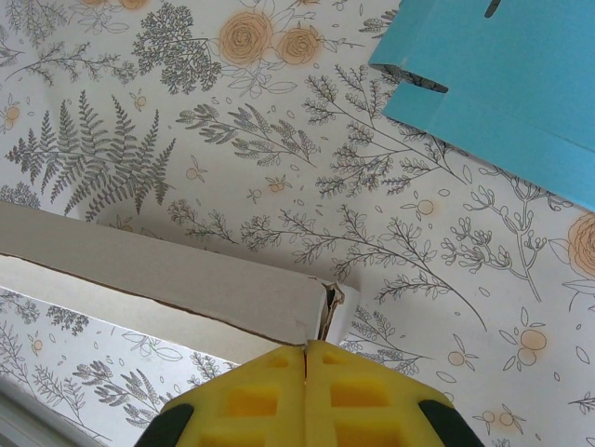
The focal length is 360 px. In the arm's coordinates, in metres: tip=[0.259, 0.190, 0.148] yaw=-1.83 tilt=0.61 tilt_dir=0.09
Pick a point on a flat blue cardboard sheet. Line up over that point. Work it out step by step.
Flat blue cardboard sheet: pixel (521, 84)
Where the gripper would land: (353, 309)
Offset right in the picture ≈ 0.098 m
Offset up in the picture ≈ 0.121 m
Picture right, in the arm's axes = (cos(yaw), sin(yaw)) = (cos(-1.83), sin(-1.83)) = (-0.256, -0.967)
Picture up, in the arm's axes = (-sin(yaw), cos(yaw)) = (0.967, -0.256)
Move = offset right * picture right + offset up * picture up = 0.098 * (-0.256, -0.967) + 0.121 * (0.967, -0.256) = (0.092, -0.126) m
New position = tip + move = (0.259, 0.190) + (0.092, -0.126) = (0.351, 0.064) m
Distance to move = sqrt(0.092^2 + (-0.126)^2) = 0.156 m
Lined up before moving (within 0.02 m)? 0.156 >= 0.02, so no
